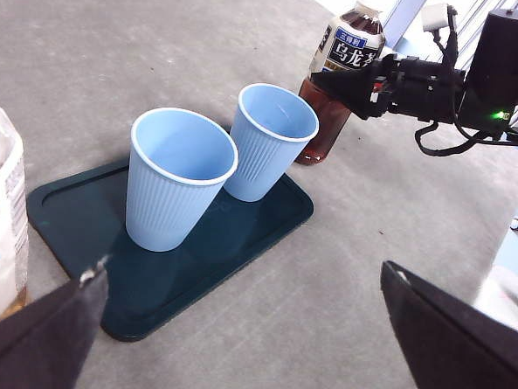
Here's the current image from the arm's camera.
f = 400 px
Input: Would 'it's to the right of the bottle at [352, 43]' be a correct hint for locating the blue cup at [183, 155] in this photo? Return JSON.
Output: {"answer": "no"}
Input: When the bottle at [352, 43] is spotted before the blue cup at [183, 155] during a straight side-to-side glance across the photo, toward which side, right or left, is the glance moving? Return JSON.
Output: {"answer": "left"}
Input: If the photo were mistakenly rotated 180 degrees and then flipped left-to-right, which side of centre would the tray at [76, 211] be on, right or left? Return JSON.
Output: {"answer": "left"}
